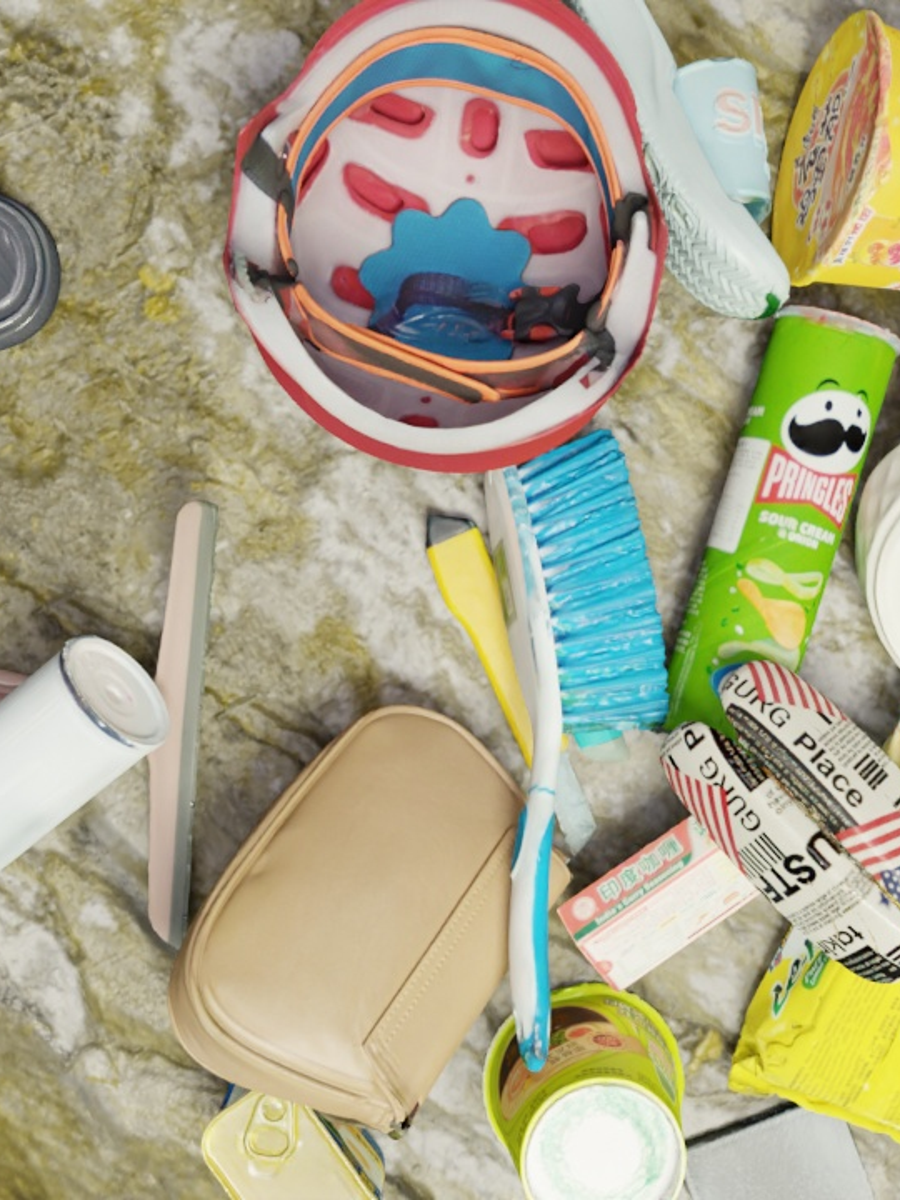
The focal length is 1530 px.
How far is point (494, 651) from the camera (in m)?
0.82
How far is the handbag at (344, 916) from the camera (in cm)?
76.6
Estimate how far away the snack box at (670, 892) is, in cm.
81.0
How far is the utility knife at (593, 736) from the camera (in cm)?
83.4
